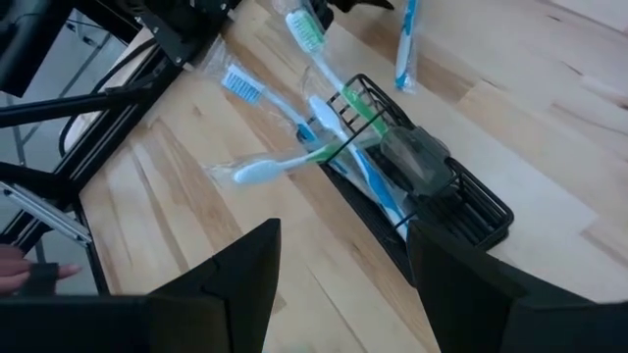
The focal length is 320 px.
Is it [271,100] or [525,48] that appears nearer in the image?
[271,100]

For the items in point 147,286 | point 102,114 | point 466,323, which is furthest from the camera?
point 102,114

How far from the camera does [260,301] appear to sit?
82mm

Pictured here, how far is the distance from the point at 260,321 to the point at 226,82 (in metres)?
0.183

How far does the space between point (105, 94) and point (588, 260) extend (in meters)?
0.616

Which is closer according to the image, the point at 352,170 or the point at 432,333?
the point at 352,170

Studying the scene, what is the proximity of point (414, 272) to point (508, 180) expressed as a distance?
0.230 m

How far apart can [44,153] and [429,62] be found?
9.824ft

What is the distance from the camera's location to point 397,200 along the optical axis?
0.251m

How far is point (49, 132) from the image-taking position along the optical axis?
2431mm

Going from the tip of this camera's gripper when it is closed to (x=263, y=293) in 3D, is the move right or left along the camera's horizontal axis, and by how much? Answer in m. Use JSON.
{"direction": "left", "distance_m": 0.024}

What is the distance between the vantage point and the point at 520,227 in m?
0.266

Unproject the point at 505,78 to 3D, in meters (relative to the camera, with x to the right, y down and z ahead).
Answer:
(0.183, -0.095, 0.301)

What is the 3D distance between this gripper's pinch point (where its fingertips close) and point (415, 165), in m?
0.136

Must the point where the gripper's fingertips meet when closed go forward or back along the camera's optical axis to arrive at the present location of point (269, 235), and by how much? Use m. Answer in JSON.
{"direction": "back", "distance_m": 0.019}

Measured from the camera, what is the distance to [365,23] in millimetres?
388

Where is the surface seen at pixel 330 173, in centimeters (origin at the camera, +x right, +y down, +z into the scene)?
(1.2, -0.4, 24.7)

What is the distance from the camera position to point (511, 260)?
0.262 m

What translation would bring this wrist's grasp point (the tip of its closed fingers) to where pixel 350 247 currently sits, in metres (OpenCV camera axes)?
(0.027, 0.052, 0.215)

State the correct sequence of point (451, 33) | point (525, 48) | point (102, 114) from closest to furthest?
point (525, 48) → point (451, 33) → point (102, 114)

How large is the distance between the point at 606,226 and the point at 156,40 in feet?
2.194

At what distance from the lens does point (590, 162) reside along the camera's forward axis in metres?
0.256

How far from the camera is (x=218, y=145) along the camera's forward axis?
1.455ft

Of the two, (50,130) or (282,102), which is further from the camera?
(50,130)

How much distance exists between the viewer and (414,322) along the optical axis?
11.09 inches

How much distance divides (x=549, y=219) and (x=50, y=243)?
0.726 meters

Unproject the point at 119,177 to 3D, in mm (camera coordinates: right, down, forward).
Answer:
(-325, -1, 525)
